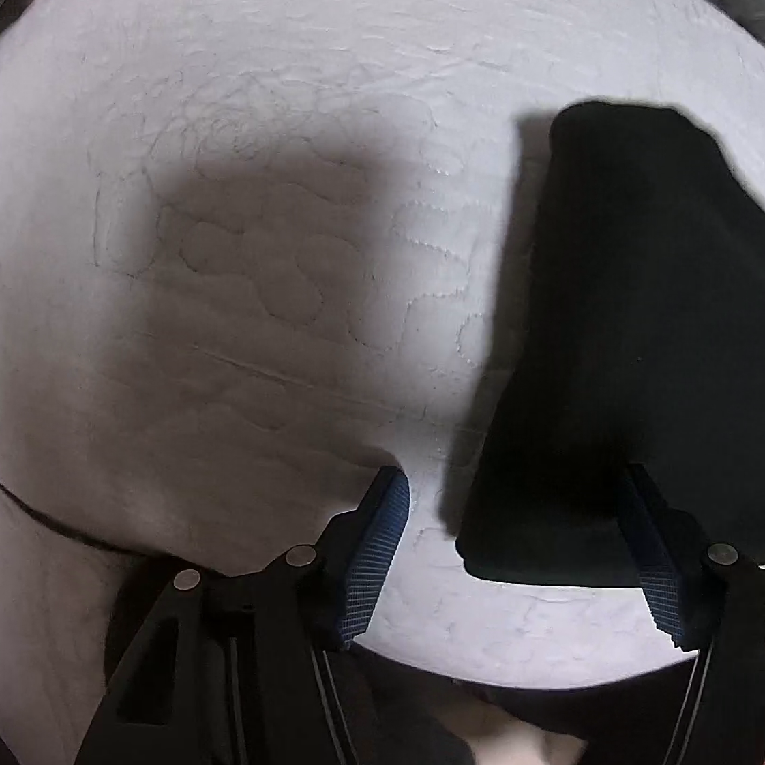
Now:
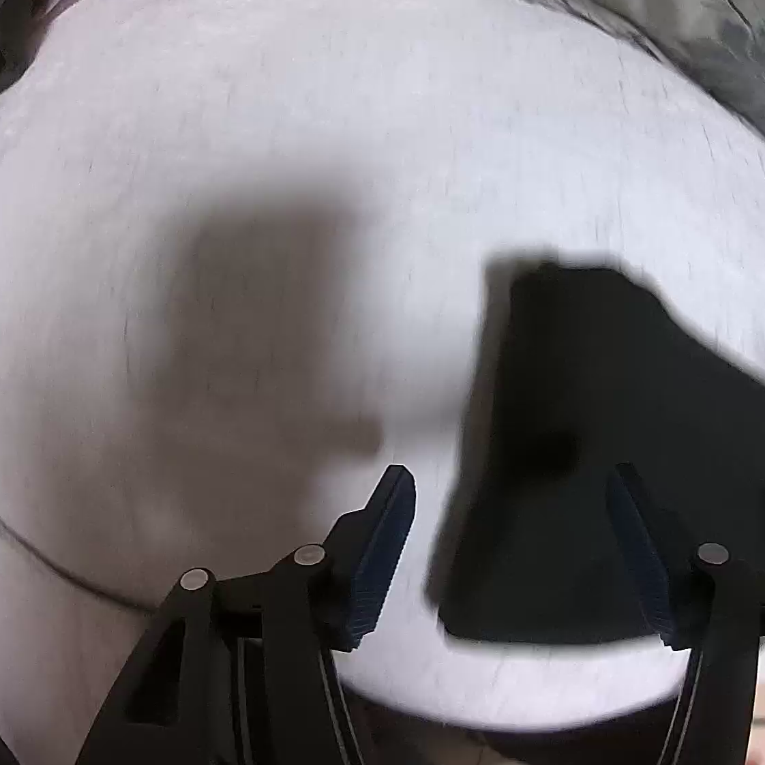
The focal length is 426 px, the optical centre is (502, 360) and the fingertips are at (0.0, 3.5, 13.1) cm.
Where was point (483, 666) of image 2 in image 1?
[509, 613]
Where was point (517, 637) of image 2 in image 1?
[550, 579]
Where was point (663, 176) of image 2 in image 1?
[701, 76]
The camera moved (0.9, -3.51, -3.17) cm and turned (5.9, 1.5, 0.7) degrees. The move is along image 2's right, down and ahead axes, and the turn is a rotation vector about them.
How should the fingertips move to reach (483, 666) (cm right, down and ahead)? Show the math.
Same point in image 1: (509, 613)
Lens distortion: too large to triangulate
Depth by eye ≈ 14.2 cm
Right of the camera ≈ -0.8 cm
Down from the camera ≈ 12.6 cm
Offset = (right, down, depth) - fingertips = (-0.8, 12.6, 14.2) - (0.0, 3.5, 13.1) = (-0.8, 9.1, 1.1) cm
Would closing now pinch that exact spot? no
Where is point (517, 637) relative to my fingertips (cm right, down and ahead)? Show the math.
Same point in image 1: (550, 579)
Lens distortion: too large to triangulate
Depth by eye ≈ 14.8 cm
Right of the camera ≈ 0.6 cm
Down from the camera ≈ 11.3 cm
Offset = (right, down, depth) - fingertips = (0.6, 11.3, 14.8) - (0.0, 3.5, 13.1) = (0.6, 7.8, 1.7) cm
Would closing now pinch that exact spot? no
